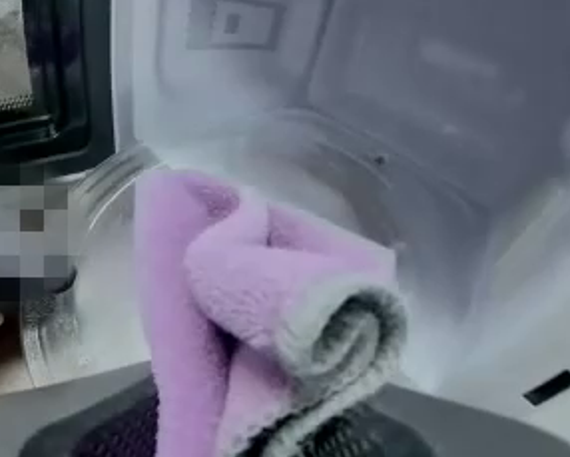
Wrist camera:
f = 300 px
Q1. Which one is deeper in the image, the spot at (204, 224) or the spot at (166, 340)?
A1. spot at (204, 224)

Q2. Please determine whether the spot at (222, 134) is closer to the camera than the spot at (451, 298). Yes or no?
A2. no

Q3. What's the distance to the spot at (168, 378) from the camera position? Measure in inches. Number only.
A3. 2.8

Q4. The spot at (192, 284) closer than 2 inches to the lens? Yes or no?
A4. no

Q5. Quick one: depth of the spot at (435, 224)? Measure in inches. Number only.
A5. 10.1

